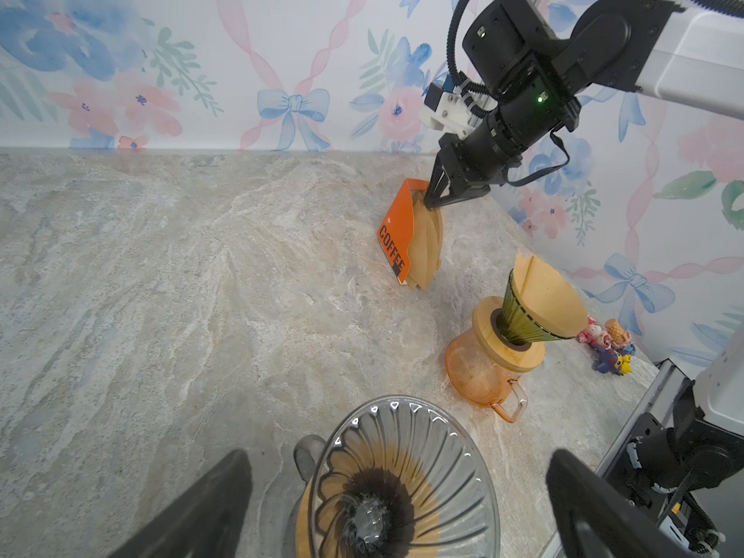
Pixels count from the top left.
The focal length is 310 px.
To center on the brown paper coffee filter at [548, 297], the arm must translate right.
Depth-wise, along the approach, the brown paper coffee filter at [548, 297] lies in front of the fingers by 27.7 cm.
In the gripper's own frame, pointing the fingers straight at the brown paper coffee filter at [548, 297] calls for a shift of 18.4 cm right and 9.9 cm down.
